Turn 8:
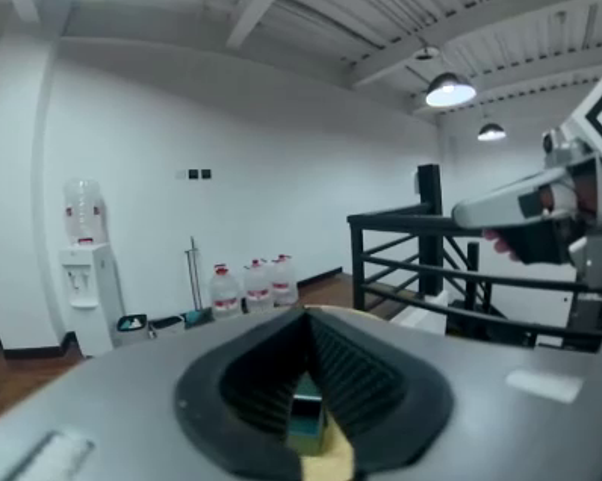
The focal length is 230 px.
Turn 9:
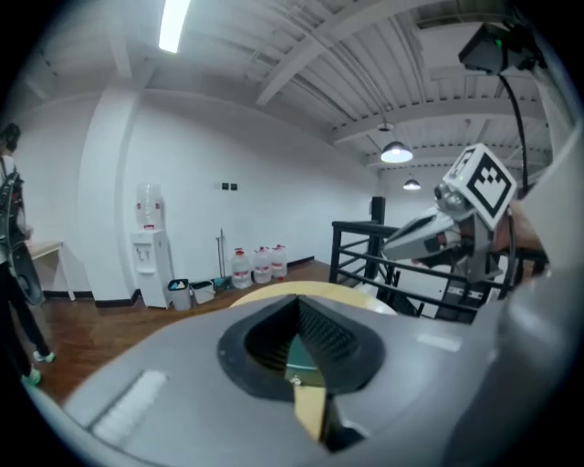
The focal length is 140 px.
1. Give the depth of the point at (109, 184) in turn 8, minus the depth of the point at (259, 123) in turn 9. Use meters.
-0.31 m.
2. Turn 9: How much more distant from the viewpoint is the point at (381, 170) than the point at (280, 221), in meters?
Approximately 2.51 m.
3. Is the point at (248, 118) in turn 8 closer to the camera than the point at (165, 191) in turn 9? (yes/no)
No.
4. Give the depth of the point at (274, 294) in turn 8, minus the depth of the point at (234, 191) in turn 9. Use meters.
0.54 m.
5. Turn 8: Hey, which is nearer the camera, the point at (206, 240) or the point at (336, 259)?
The point at (206, 240).
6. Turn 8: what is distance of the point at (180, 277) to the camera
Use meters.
Approximately 1.83 m.
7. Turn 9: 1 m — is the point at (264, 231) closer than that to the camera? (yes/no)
No.
